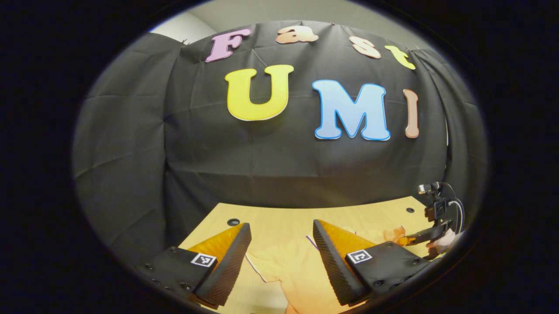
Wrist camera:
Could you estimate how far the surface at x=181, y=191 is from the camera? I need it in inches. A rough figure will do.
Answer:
The camera is 29 in from the surface at x=181, y=191.
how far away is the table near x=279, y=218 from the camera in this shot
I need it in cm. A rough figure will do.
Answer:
About 56 cm from the camera.
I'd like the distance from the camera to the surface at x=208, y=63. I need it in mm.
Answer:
Approximately 636 mm.
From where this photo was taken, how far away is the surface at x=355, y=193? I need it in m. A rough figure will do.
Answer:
It's 0.59 m away.
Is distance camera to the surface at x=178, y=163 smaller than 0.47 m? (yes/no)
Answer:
No.
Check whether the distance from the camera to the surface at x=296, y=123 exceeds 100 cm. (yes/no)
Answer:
No.
